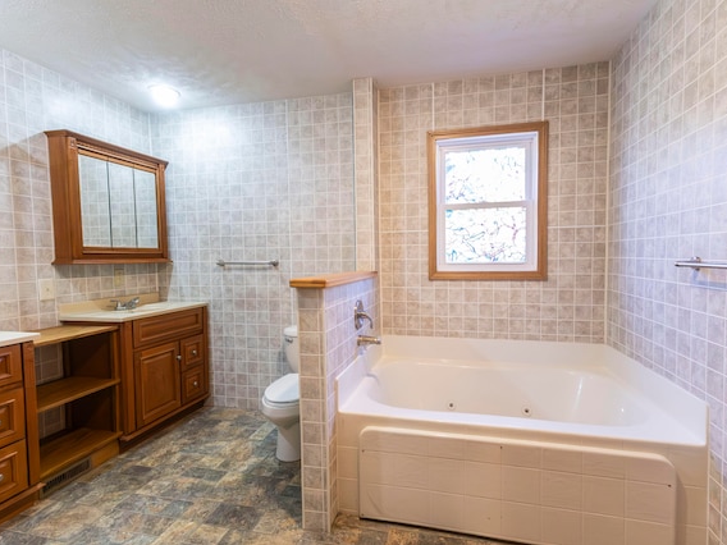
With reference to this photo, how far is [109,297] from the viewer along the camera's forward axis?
2692mm

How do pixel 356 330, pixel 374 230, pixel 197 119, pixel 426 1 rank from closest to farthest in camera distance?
pixel 426 1 → pixel 356 330 → pixel 374 230 → pixel 197 119

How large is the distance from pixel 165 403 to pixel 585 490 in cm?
253

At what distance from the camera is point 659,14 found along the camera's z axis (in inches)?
62.8

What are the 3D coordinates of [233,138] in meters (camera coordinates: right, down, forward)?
(-1.00, -1.04, 2.85)

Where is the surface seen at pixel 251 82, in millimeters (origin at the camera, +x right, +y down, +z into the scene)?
(-742, -1269, 2447)

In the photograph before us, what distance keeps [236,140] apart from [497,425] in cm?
264

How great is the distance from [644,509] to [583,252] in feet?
4.62

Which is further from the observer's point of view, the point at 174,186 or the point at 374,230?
the point at 174,186

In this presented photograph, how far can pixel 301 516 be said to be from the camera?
1723 millimetres

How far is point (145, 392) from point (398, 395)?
1640 mm

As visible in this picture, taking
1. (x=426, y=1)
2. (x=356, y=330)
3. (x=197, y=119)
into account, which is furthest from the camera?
(x=197, y=119)

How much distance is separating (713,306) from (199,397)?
123 inches

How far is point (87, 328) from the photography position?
223cm

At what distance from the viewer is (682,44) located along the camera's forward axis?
4.72 feet

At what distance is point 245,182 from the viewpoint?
2.85m

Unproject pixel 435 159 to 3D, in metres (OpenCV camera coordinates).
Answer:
(0.50, -0.78, 2.46)

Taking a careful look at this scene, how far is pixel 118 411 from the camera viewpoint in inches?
89.9

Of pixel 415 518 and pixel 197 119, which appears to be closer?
pixel 415 518

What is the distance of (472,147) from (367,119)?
742 millimetres

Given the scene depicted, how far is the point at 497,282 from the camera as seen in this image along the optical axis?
2.40 m

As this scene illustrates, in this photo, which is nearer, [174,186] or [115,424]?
[115,424]

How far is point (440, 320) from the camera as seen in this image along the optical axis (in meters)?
2.51
